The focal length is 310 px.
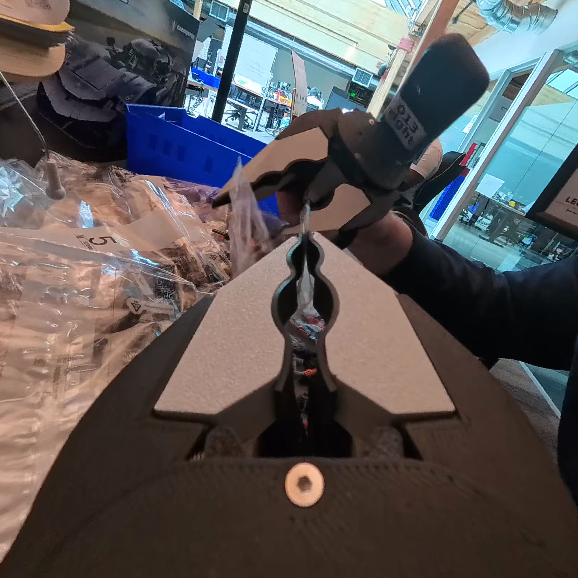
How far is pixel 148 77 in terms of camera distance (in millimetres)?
523

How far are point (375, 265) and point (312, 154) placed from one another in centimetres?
17.8

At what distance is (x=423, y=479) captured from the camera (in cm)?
5.1

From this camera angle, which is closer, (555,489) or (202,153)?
(555,489)

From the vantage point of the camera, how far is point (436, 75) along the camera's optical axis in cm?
18.0

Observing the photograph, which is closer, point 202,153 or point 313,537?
point 313,537

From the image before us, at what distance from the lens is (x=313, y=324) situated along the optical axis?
34.6 centimetres

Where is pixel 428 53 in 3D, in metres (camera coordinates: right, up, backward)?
(0.086, 0.145, -0.176)

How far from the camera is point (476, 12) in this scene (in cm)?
404.3

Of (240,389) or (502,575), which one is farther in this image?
(240,389)

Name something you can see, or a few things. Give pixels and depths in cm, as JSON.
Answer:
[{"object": "small parts bag", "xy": [307, 323], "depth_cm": 34.4}]

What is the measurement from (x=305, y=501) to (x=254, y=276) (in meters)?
0.065

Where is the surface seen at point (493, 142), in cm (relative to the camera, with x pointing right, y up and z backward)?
(259.9, 186.9, -366.7)

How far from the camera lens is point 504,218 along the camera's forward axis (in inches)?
163.29

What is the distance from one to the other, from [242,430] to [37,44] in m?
0.272

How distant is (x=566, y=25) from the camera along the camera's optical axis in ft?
9.439

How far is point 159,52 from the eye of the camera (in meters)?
0.517

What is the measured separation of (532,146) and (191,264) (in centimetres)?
505.3
